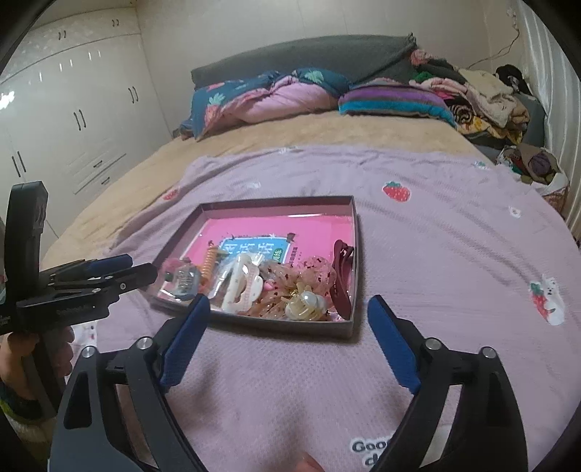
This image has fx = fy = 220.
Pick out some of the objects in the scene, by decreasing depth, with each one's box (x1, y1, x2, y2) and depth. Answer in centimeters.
- striped pillow: [338, 78, 456, 129], 87.3 cm
- shallow brown box: [146, 196, 360, 338], 36.6 cm
- orange spiral hair tie: [200, 246, 219, 283], 30.3 cm
- dark red hair clip: [330, 240, 354, 320], 28.0 cm
- white plastic hair clip: [222, 253, 263, 313], 25.0 cm

